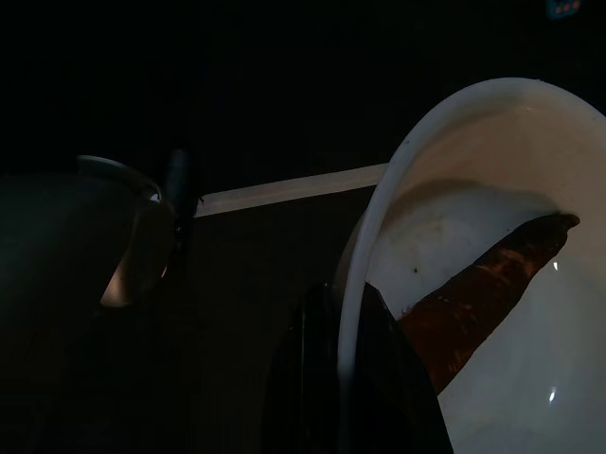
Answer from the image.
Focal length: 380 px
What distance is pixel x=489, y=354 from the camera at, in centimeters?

14.6 centimeters

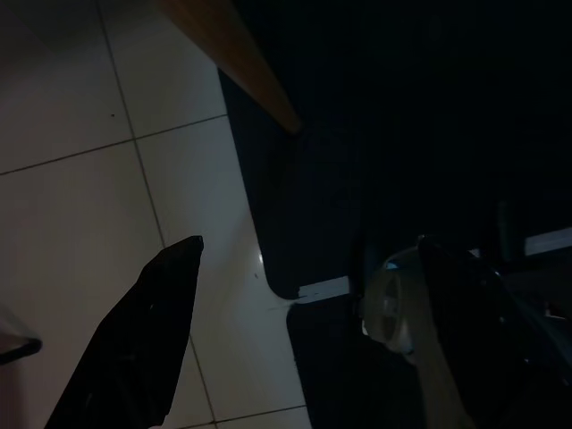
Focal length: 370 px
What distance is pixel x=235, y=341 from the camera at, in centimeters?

70.7 centimeters

